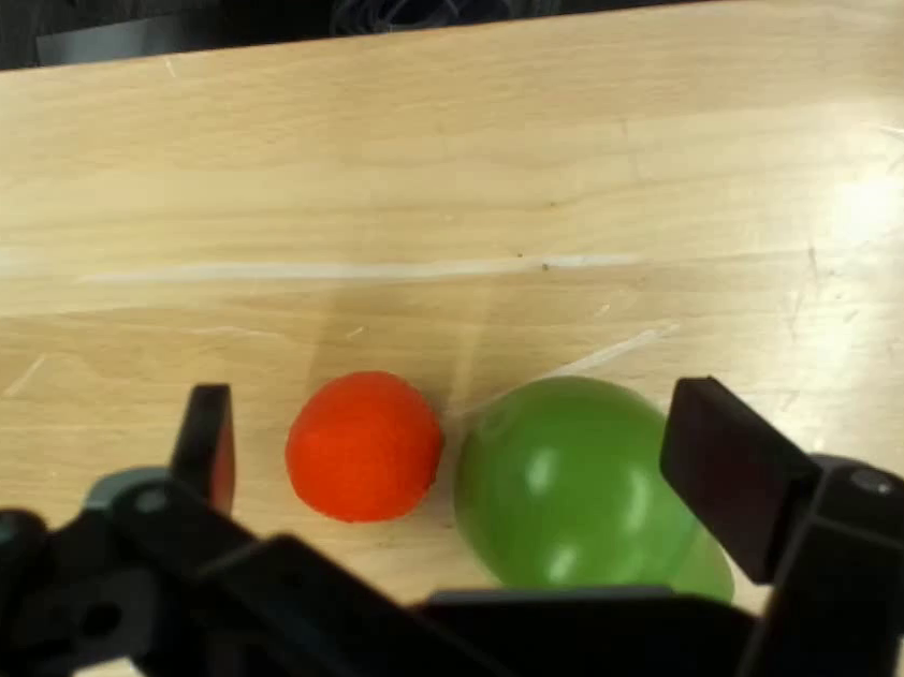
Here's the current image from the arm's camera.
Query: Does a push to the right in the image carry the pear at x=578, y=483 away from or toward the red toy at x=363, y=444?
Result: away from
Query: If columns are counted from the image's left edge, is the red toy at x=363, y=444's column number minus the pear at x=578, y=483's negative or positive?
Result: negative
